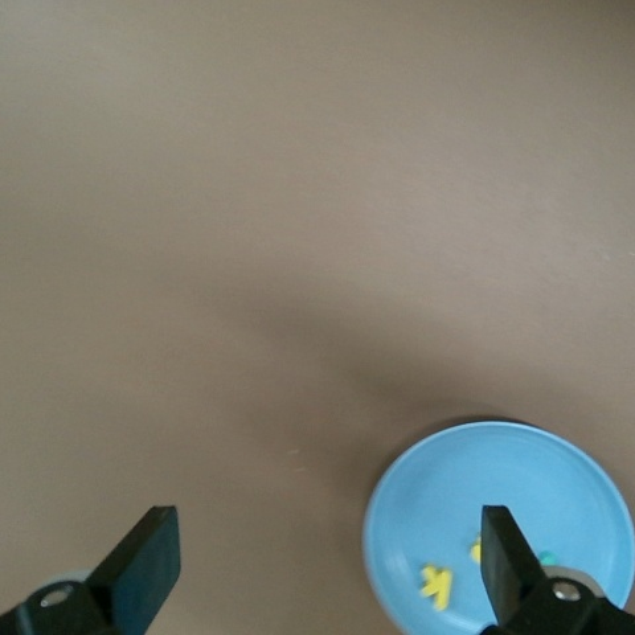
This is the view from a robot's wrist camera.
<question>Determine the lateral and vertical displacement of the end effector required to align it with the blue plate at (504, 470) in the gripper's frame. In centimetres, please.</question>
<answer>right by 11.8 centimetres / down by 7.0 centimetres</answer>
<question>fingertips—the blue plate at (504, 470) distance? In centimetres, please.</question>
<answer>26.1 centimetres</answer>
